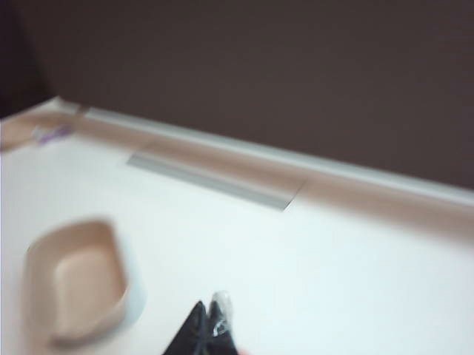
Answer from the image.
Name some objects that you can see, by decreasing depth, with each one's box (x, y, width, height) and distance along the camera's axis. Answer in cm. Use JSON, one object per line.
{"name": "purple object", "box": [32, 125, 40, 19], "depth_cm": 84.6}
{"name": "beige plastic container", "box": [25, 220, 103, 122], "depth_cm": 45.1}

